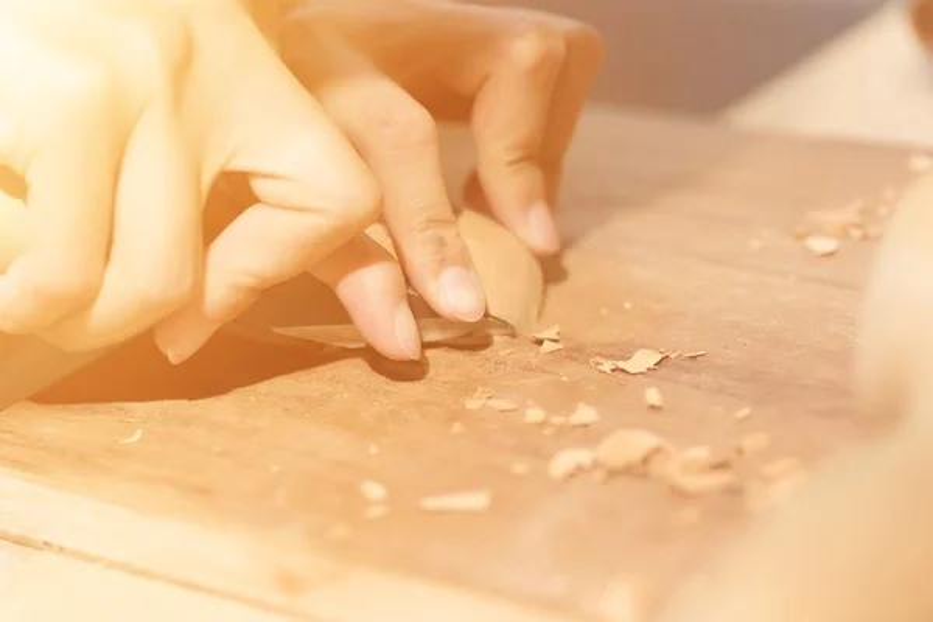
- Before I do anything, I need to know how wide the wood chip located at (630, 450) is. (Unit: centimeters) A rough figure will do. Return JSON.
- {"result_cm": 1}
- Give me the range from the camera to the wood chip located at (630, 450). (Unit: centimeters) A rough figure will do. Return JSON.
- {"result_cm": 49}
